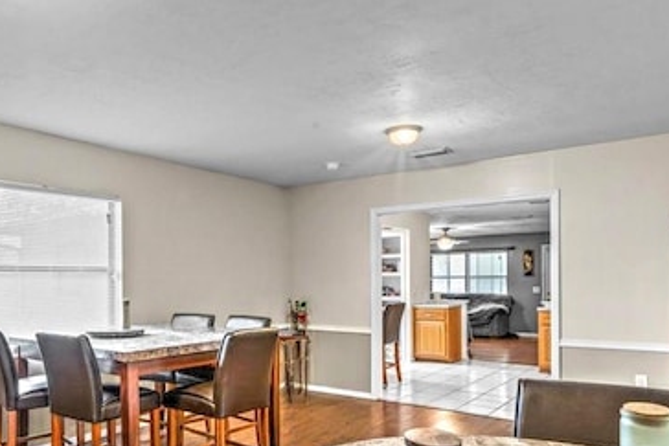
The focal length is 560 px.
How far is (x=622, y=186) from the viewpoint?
4747 millimetres

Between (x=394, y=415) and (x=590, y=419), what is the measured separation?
3.62m

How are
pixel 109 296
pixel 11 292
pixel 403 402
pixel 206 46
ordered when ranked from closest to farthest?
pixel 206 46
pixel 11 292
pixel 109 296
pixel 403 402

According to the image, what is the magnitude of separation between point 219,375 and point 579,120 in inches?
115

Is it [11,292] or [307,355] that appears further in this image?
[307,355]

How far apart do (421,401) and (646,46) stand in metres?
3.88

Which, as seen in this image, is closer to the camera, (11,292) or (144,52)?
(144,52)

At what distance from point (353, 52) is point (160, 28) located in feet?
2.91

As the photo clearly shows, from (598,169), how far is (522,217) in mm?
4654

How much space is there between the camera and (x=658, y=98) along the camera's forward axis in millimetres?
3719

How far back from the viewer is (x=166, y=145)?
4244 millimetres

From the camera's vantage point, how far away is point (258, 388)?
10.1 ft

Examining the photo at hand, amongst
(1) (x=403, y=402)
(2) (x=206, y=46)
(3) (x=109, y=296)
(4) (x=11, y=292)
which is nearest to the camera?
(2) (x=206, y=46)

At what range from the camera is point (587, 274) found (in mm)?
4844

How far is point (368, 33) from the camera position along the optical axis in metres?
2.53

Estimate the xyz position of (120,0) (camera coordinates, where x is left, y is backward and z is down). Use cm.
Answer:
(81, -207, -83)

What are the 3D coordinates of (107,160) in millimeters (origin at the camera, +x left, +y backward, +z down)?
(1792, -4242, -494)

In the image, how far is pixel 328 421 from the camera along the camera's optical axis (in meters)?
4.74

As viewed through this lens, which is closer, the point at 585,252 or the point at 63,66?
the point at 63,66

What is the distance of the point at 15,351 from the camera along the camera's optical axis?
3241mm

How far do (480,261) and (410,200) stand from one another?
25.9 feet

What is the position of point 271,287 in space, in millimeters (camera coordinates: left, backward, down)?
(704, -6001, 702)

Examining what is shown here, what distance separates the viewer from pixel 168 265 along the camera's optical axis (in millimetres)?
4704
